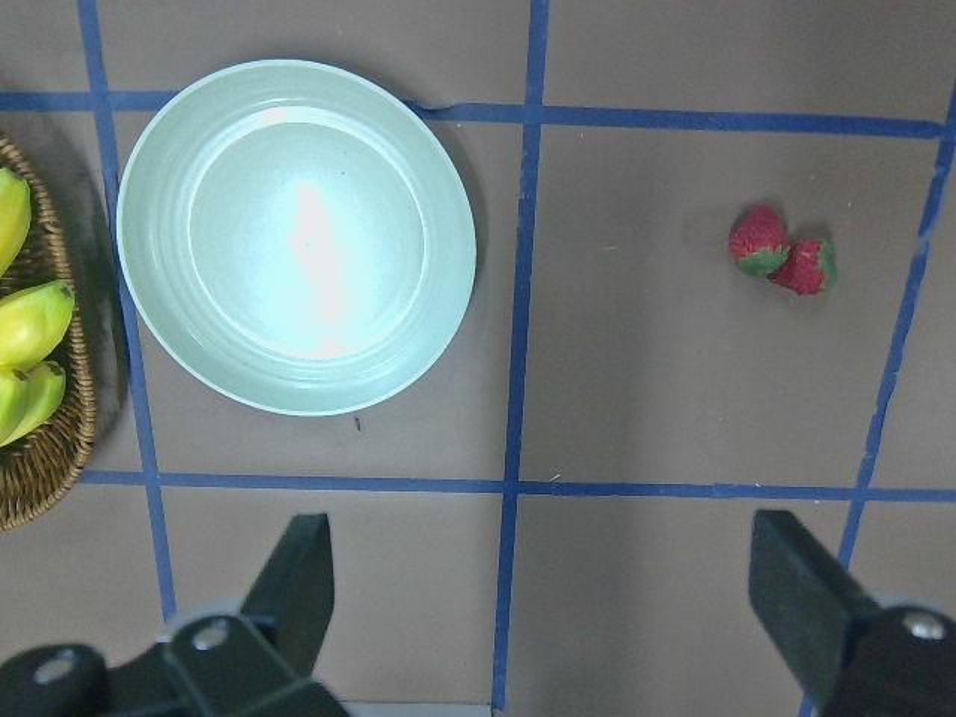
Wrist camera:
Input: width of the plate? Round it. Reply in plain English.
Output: The physical width of the plate comes out to 19 cm.
